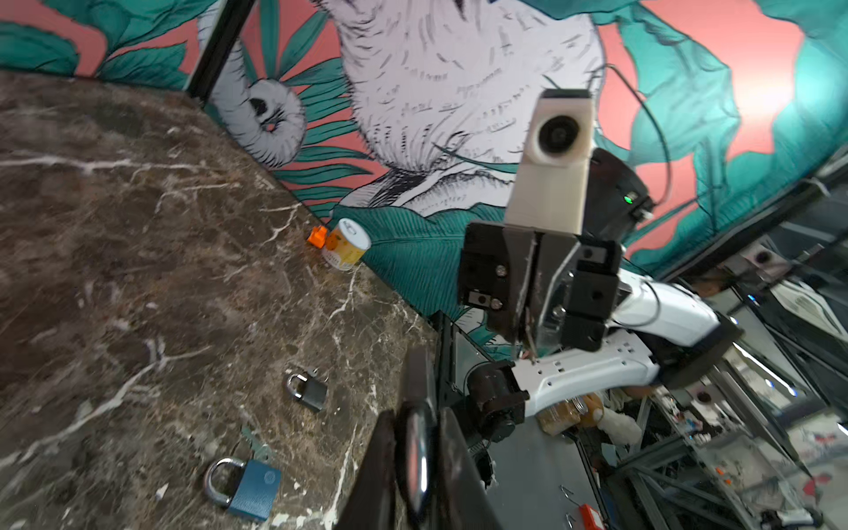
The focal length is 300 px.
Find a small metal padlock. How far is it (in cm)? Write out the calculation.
Pixel: (310, 394)
Opposite edges: (289, 377), (324, 401)
Size in the image = √((324 − 289)² + (401 − 377)²) = 42 px
True size ≈ 5.2 cm
Distance = focal length × true size ÷ size in the image = 300 × 5.2 ÷ 42 = 37.1 cm
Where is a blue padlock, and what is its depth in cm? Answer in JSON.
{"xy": [251, 503], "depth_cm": 25.5}
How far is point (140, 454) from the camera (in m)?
0.236
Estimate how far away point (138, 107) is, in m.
0.474
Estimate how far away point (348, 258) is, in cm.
57.2
